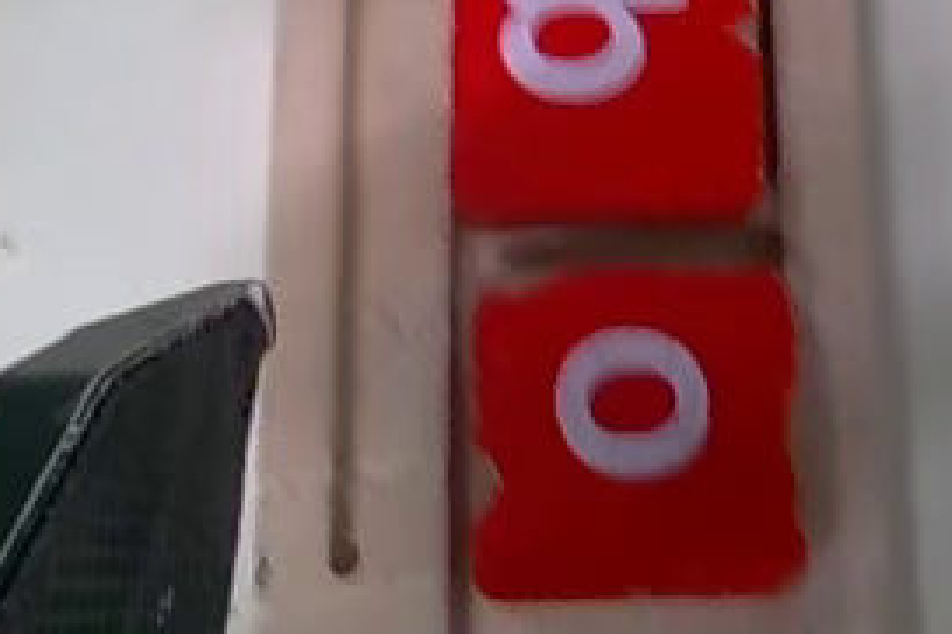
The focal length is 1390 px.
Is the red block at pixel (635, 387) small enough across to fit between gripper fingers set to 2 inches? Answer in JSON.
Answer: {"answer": true}
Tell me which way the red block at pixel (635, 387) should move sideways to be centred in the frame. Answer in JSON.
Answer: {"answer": "left"}
